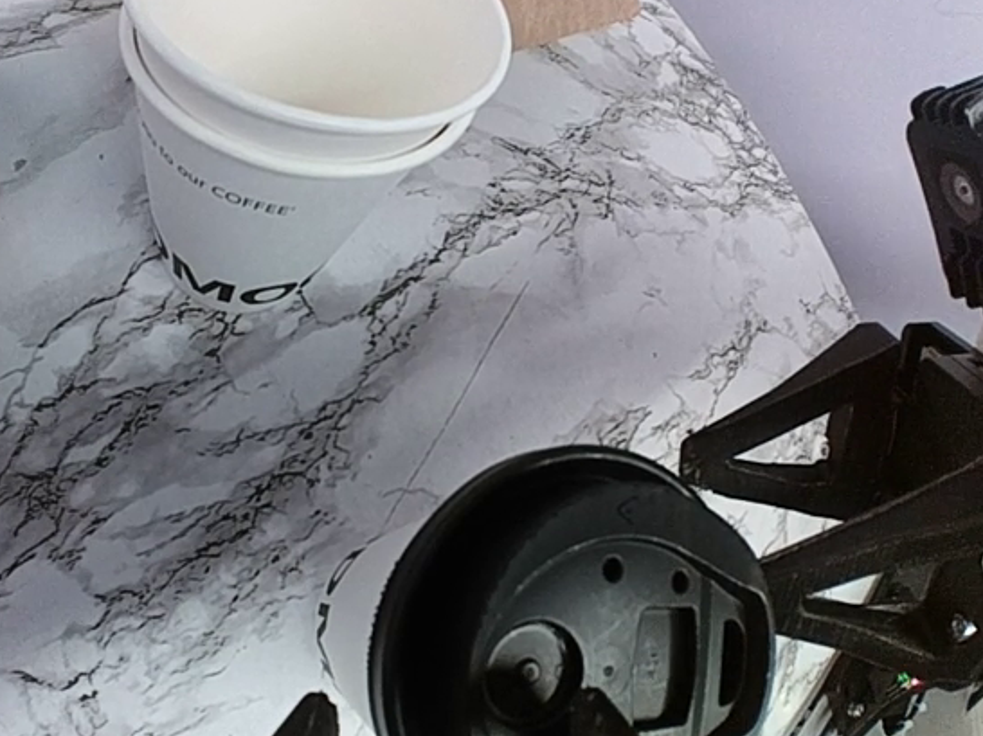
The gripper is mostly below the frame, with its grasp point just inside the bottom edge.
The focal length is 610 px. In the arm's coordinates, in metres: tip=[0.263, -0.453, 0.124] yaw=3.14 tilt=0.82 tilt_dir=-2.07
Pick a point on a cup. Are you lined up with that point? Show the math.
Cup: at (386, 38)
Spot straight below the gripper: (452, 719)
Error right in the image: about -0.010 m
Error up in the image: about 0.156 m
Image right, in the arm's axes = (cos(yaw), sin(yaw)) = (cos(3.14), sin(3.14)) = (-1.000, 0.002)
Image up, in the arm's axes = (-sin(yaw), cos(yaw)) = (-0.002, -1.000)
Move = error right * image right + error up * image up = -0.010 * (-1.000, 0.002) + 0.156 * (-0.002, -1.000) = (0.010, -0.156) m
Goal = tip + move = (0.263, -0.453) + (0.010, -0.156) = (0.273, -0.609) m
Distance to move = sqrt(0.010^2 + (-0.156)^2) = 0.156 m
Lined up (within 0.02 m)? 0.156 >= 0.02, so no
